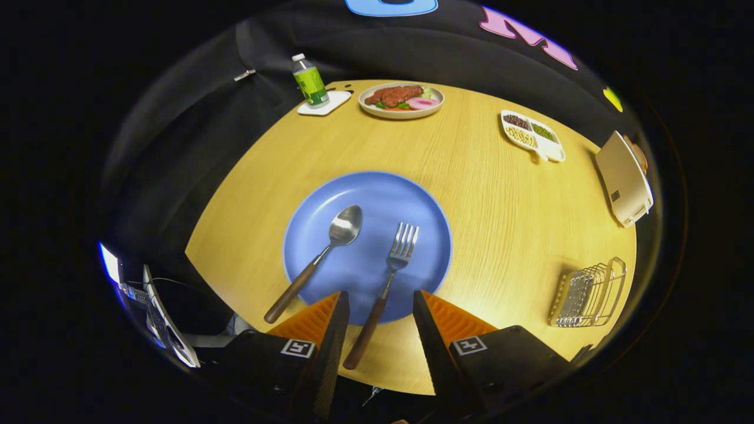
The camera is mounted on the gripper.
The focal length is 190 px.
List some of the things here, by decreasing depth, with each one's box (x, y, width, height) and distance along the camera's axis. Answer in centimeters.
white coaster: [297, 91, 54, 24], 44.1 cm
plate of food: [358, 82, 87, 38], 36.5 cm
spoon: [264, 205, 98, 118], 24.5 cm
blue plate: [283, 171, 169, 154], 22.5 cm
fork: [343, 222, 76, 147], 22.4 cm

